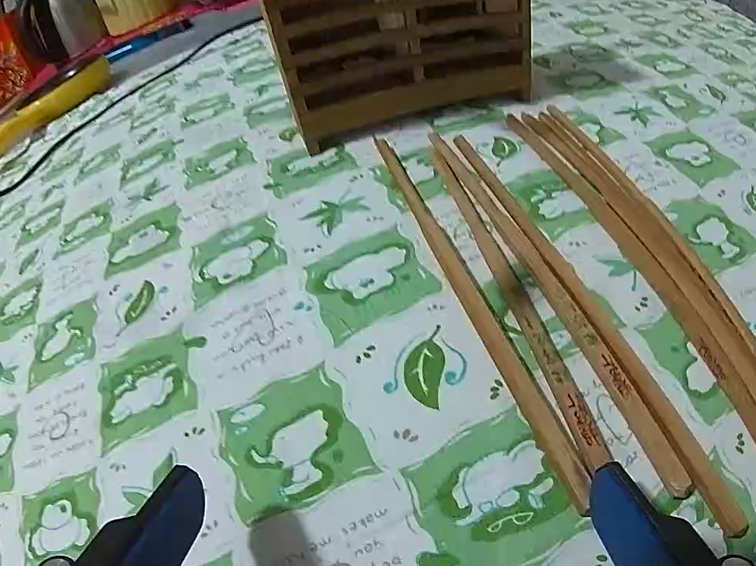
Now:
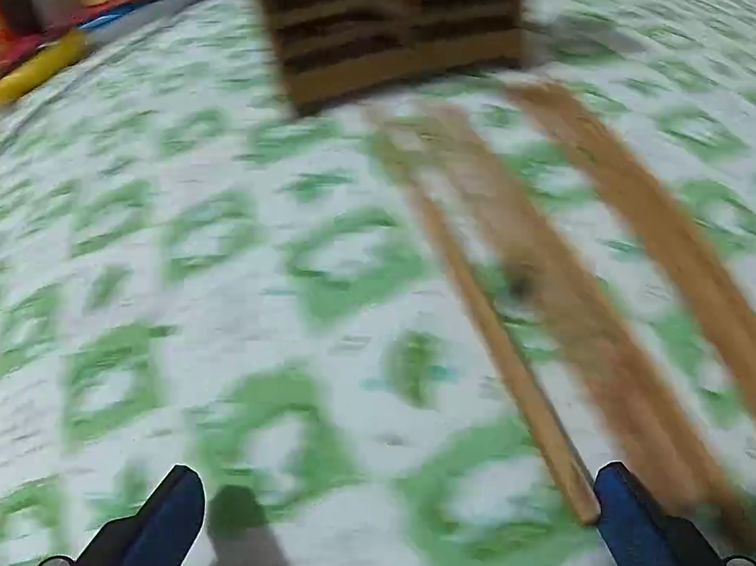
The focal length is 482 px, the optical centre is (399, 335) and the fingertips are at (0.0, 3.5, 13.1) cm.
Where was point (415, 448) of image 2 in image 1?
[427, 443]
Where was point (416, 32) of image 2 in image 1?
[427, 68]
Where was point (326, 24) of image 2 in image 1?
[342, 62]
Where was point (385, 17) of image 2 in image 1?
[397, 55]
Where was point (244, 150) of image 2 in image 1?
[270, 180]
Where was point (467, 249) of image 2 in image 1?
[474, 267]
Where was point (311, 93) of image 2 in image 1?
[331, 127]
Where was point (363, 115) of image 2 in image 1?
[379, 147]
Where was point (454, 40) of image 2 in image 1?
[464, 76]
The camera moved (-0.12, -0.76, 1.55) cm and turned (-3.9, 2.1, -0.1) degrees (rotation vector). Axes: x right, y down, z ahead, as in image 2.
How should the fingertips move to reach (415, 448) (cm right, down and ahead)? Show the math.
In image 1: (427, 443)
Lens distortion: small
Corrected for the turn = (427, 443) rotated by (3.9, -2.1, 0.1) degrees = (409, 409)
Parallax in y = 409 - 448 = -39 px
Pixels from centre = 409 - 335 = 74 px
Depth = (focal length * move down - pixels from centre * move ahead) / parallax = (482 * (-0.76) - 74 * 1.55) / (-39) = (-366.32 - 114.7) / (-39) = -481.02 / (-39) = 12.3 cm
Right of the camera = (x - centre x) * depth / focal length = (415 - 399) * 12.3 / 482 = 0.4 cm
Down from the camera = (y - centre y) * depth / focal length = (448 - 335) * 12.3 / 482 = 2.9 cm
Offset = (right, down, depth) - fingertips = (0.4, 2.9, 12.3) - (0.0, 3.5, 13.1) = (0.4, -0.6, -0.8) cm
Between the fingers? yes
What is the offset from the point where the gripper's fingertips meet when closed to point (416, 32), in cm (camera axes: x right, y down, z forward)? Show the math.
In image 1: (427, 68)
Lens distortion: too large to triangulate
Depth by eye ~ 21.0 cm
Right of the camera ~ 0.9 cm
Down from the camera ~ -15.5 cm
Offset = (right, down, depth) - fingertips = (0.9, -15.5, 21.0) - (0.0, 3.5, 13.1) = (0.9, -19.0, 7.9) cm
Between the fingers? no
